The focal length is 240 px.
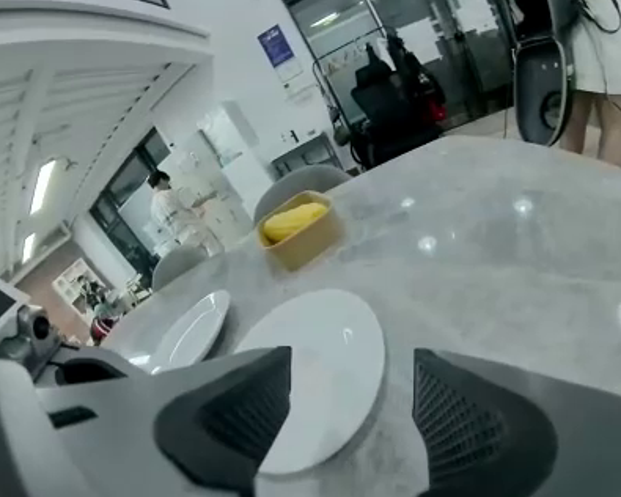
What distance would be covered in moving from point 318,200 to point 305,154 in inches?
108.90

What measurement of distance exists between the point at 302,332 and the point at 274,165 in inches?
120.22

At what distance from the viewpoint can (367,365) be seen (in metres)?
0.144

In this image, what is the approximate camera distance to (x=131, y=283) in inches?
172.32

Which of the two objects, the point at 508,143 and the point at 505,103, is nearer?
the point at 508,143

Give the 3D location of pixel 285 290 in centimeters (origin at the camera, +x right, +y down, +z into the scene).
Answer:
(-3.1, 5.1, 29.2)

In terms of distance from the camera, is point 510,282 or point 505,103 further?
point 505,103

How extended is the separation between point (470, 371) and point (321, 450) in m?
0.102

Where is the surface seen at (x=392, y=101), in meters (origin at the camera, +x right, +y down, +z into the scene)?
(0.740, -1.401, 1.923)

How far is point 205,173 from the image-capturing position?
3015 mm

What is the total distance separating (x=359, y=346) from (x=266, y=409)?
0.097 m

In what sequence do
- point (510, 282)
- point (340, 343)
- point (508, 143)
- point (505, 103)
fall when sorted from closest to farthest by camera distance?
1. point (510, 282)
2. point (340, 343)
3. point (508, 143)
4. point (505, 103)

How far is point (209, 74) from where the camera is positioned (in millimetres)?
2625

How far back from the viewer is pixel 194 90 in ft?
9.081

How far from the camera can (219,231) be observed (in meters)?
3.470

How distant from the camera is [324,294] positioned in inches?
8.97

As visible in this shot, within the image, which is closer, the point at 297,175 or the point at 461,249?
the point at 461,249

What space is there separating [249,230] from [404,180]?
3173 mm

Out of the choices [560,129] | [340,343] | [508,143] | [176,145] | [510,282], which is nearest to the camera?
[510,282]

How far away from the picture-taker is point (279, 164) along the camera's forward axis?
2.994 meters

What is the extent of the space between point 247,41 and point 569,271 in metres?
3.529

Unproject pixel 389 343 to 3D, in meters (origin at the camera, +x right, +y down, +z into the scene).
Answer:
(0.054, 0.068, 0.156)

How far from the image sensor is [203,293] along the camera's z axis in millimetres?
446
